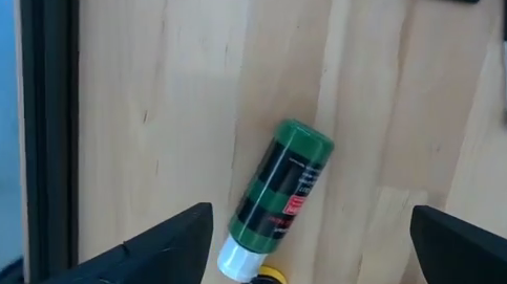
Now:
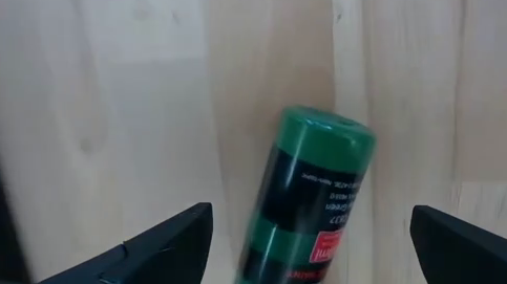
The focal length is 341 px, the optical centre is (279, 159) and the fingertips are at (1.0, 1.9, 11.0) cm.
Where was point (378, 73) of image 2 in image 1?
[344, 108]
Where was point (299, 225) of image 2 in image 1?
[281, 188]
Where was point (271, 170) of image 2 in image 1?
[270, 152]
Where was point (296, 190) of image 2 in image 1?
[283, 166]
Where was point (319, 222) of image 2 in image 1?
[293, 189]
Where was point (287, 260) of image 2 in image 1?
[268, 208]
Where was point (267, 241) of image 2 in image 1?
[258, 194]
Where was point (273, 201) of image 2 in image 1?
[267, 171]
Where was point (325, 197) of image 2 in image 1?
[300, 174]
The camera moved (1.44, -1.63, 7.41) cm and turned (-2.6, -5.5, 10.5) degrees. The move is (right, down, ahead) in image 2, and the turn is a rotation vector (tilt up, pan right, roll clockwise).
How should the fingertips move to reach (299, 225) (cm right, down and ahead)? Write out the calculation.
In image 1: (281, 188)
Lens distortion: small
Corrected for the turn = (281, 188) rotated by (2.6, 5.5, -10.5) degrees = (317, 169)
Parallax in y = 169 - 225 = -56 px
Pixels from centre = 169 - 159 = 10 px
Depth = (focal length × move down - pixels from centre × move ahead) / parallax = (341 × (-1.63) - 10 × 7.41) / (-56) = (-555.83 - 74.1) / (-56) = -629.93 / (-56) = 11.2 cm
Right of the camera = (x - centre x) × depth / focal length = (299 - 279) × 11.2 / 341 = 0.7 cm
Down from the camera = (y - centre y) × depth / focal length = (225 - 159) × 11.2 / 341 = 2.2 cm
Offset = (right, down, depth) - fingertips = (0.7, 2.2, 11.2) - (1.0, 1.9, 11.0) = (-0.3, 0.3, 0.2) cm
Is that point where the fingertips would close? yes
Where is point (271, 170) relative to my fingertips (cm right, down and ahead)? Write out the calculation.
In image 1: (270, 152)
Lens distortion: small
Corrected for the turn = (270, 152) rotated by (2.6, 5.5, -10.5) degrees = (300, 135)
Parallax in y = 135 - 170 = -35 px
Pixels from centre = 135 - 159 = -24 px
Depth = (focal length × move down - pixels from centre × move ahead) / parallax = (341 × (-1.63) - (-24) × 7.41) / (-35) = (-555.83 - (-177.84)) / (-35) = -377.99 / (-35) = 10.8 cm
Right of the camera = (x - centre x) × depth / focal length = (271 - 279) × 10.8 / 341 = -0.3 cm
Down from the camera = (y - centre y) × depth / focal length = (170 - 159) × 10.8 / 341 = 0.3 cm
Offset = (right, down, depth) - fingertips = (-0.3, 0.3, 10.8) - (1.0, 1.9, 11.0) = (-1.3, -1.6, -0.2) cm
Is that point where the fingertips would close? maybe
